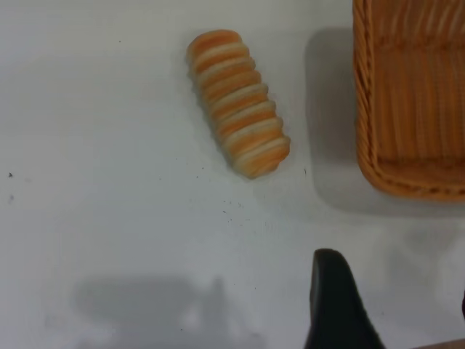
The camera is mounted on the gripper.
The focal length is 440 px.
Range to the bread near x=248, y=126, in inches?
About 15.9in.
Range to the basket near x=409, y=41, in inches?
About 19.0in.
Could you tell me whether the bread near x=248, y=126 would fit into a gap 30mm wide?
No.
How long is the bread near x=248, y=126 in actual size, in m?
About 0.146m.
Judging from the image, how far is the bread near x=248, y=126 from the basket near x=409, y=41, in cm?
About 21.7cm.
